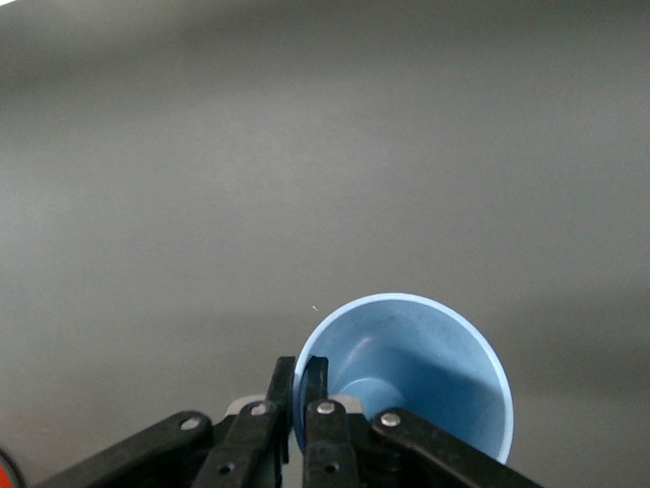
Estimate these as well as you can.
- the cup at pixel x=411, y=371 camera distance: 0.208 m
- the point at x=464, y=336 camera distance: 0.166 m
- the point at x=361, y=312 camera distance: 0.175 m
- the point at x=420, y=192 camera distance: 0.433 m
